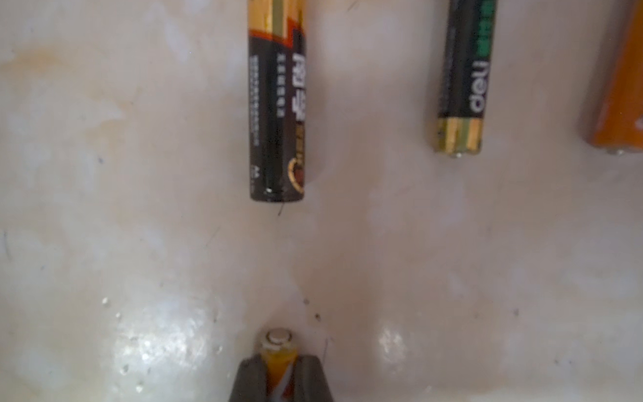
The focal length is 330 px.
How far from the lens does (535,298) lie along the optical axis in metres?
0.10

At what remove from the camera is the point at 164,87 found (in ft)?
0.28

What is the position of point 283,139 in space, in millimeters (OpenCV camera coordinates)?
(-10, -14, 80)

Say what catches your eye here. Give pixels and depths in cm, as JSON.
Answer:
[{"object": "orange battery", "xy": [278, 389], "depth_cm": 8.7}]

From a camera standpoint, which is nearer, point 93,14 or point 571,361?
point 93,14

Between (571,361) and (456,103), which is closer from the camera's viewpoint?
(456,103)

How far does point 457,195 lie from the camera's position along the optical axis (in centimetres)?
9.8

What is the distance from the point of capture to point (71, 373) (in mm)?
93

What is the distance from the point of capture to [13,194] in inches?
3.25

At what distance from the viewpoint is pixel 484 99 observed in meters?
0.09

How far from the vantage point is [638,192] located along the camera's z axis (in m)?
0.10

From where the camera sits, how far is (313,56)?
87 millimetres

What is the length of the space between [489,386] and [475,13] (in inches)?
3.85

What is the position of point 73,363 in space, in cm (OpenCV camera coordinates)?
(-7.7, 4.7, 9.3)

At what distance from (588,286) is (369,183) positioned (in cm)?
6.9

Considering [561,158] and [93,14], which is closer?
[93,14]

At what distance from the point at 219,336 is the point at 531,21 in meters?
0.12
